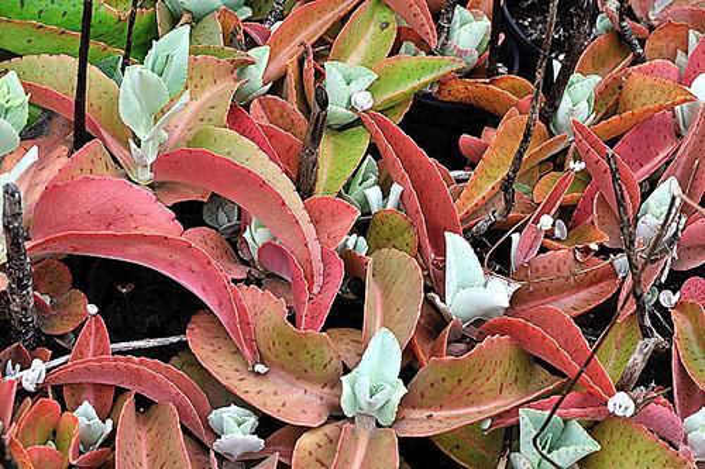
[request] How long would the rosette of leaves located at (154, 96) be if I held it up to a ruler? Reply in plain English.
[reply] around 7.2cm
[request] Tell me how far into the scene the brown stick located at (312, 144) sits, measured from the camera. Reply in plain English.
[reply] About 75.7cm.
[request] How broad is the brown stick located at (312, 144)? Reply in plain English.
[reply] I'd estimate 0.7cm.
